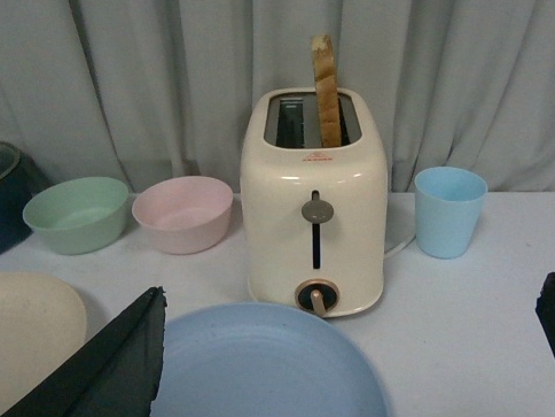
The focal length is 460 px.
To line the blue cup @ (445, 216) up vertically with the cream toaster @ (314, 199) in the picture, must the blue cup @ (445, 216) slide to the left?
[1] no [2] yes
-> [2] yes
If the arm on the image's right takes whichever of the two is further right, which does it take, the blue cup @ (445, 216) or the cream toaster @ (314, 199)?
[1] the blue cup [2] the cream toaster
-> [1] the blue cup
